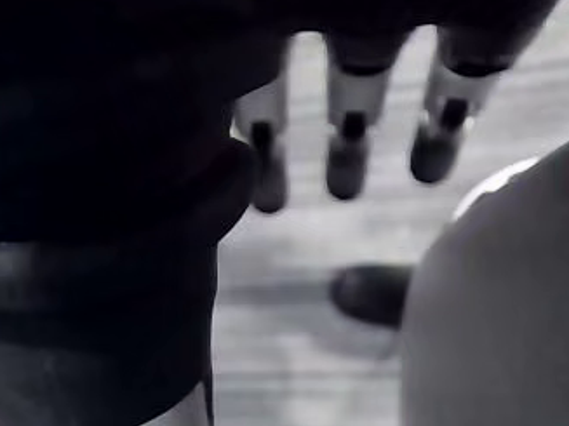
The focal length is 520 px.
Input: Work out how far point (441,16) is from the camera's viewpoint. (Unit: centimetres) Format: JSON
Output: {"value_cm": 8.8}
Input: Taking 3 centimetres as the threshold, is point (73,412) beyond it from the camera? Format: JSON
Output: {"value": true}
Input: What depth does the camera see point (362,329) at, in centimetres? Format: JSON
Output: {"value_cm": 53.3}
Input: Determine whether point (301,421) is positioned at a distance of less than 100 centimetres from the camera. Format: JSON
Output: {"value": true}
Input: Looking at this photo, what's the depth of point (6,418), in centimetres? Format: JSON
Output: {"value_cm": 6.2}
